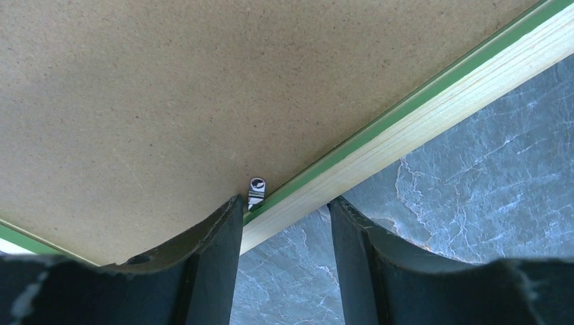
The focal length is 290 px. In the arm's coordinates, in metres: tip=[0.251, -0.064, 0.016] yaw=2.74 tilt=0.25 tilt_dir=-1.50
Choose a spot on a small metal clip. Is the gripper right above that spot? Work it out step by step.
Small metal clip: at (256, 196)
Going straight down, the gripper lands at: (287, 199)
Gap right in the picture ≈ -0.016 m
Gap up in the picture ≈ 0.003 m
Picture right, in the arm's axes = (cos(yaw), sin(yaw)) = (cos(2.74), sin(2.74)) = (-0.920, 0.391)
Picture up, in the arm's axes = (-sin(yaw), cos(yaw)) = (-0.391, -0.920)
Move = gap right × picture right + gap up × picture up = -0.016 × (-0.920, 0.391) + 0.003 × (-0.391, -0.920) = (0.014, -0.009) m
Goal = tip + move = (0.251, -0.064) + (0.014, -0.009) = (0.265, -0.073) m
Distance to move = √(0.014² + (-0.009)²) = 0.017 m
Lined up (within 0.02 m)? 0.017 < 0.02, so yes
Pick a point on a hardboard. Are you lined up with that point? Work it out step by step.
Hardboard: at (176, 97)
Going straight down, the gripper lands at: (287, 199)
Gap right in the picture ≈ -0.046 m
Gap up in the picture ≈ 0.053 m
Picture right, in the arm's axes = (cos(yaw), sin(yaw)) = (cos(2.74), sin(2.74)) = (-0.920, 0.391)
Picture up, in the arm's axes = (-sin(yaw), cos(yaw)) = (-0.391, -0.920)
Move = gap right × picture right + gap up × picture up = -0.046 × (-0.920, 0.391) + 0.053 × (-0.391, -0.920) = (0.022, -0.067) m
Goal = tip + move = (0.251, -0.064) + (0.022, -0.067) = (0.273, -0.131) m
Distance to move = √(0.022² + (-0.067)²) = 0.071 m
Lined up (within 0.02 m)? 0.071 ≥ 0.02, so no
